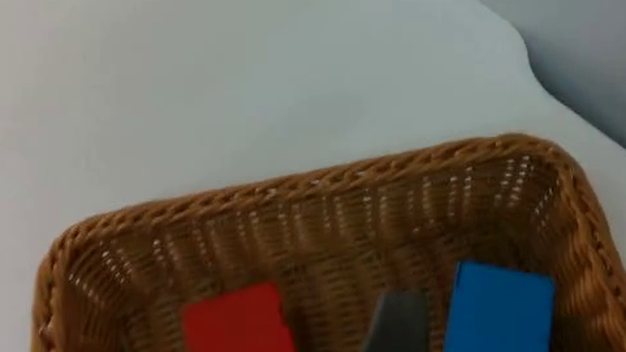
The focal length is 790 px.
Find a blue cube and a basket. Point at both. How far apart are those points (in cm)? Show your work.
Blue cube: at (500, 327), depth ~ 39.3 cm
Basket: at (346, 176), depth ~ 43.1 cm
Offset in the image plane ~ 10.5 cm
Depth offset = 43.1 - 39.3 = 3.8 cm
Straight-line distance = sqrt(offset in the image plane**2 + depth offset**2) = sqrt(10.5**2 + 3.8**2) = 11.2 cm
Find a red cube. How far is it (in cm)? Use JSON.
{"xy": [238, 347], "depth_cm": 38.8}
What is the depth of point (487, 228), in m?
0.472
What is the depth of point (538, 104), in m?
0.528
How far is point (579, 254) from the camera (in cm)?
42.5
